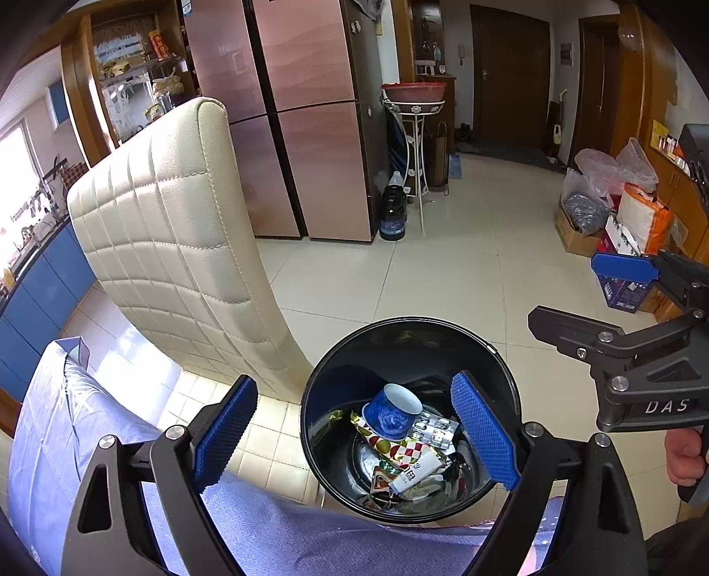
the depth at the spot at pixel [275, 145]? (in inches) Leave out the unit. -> 45.2
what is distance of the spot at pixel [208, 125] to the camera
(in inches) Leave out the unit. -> 6.0
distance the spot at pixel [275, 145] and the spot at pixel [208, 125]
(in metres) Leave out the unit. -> 1.213
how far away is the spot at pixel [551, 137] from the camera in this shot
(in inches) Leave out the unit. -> 88.6
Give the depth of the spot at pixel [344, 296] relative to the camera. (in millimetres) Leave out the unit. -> 1272
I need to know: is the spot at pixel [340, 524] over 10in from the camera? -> no
